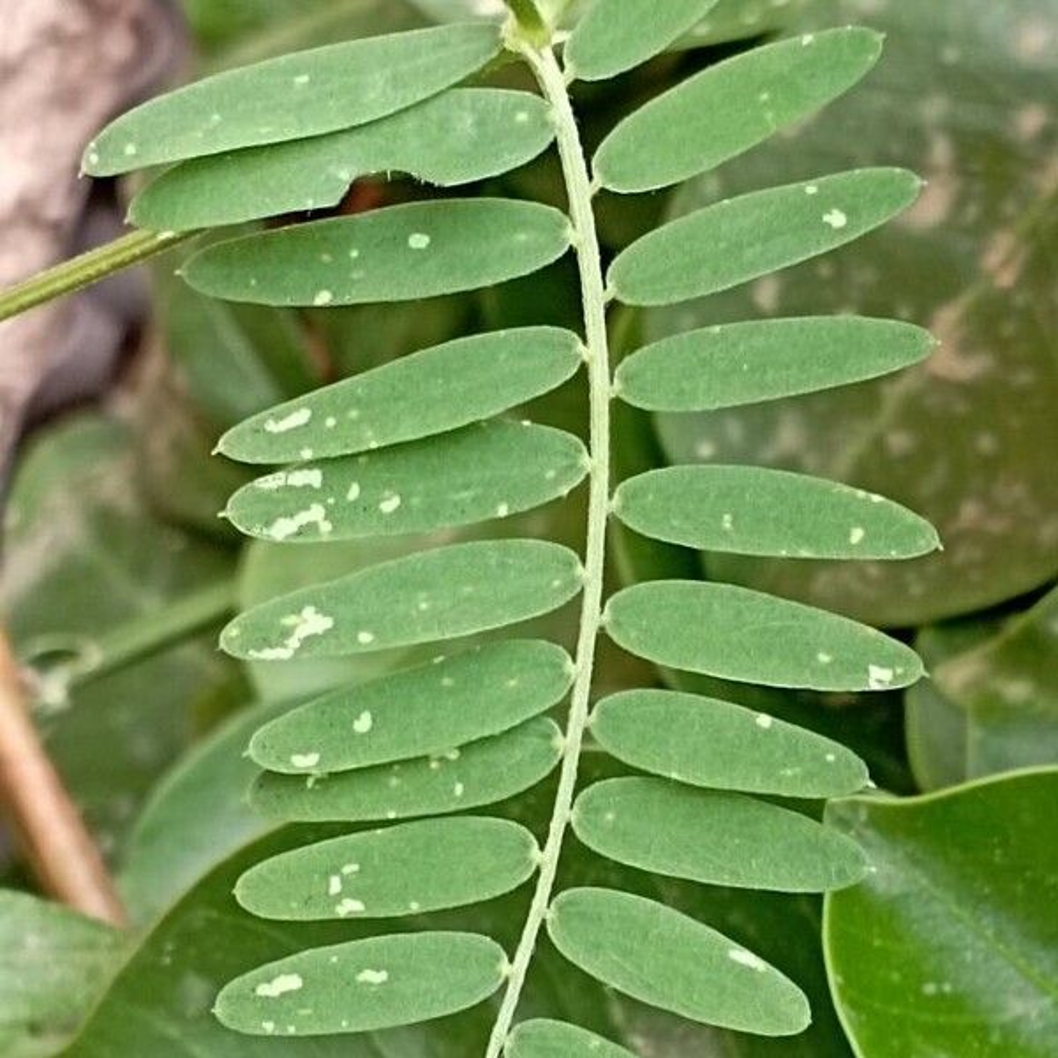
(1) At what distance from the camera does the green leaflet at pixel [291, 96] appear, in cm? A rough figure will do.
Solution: about 13cm
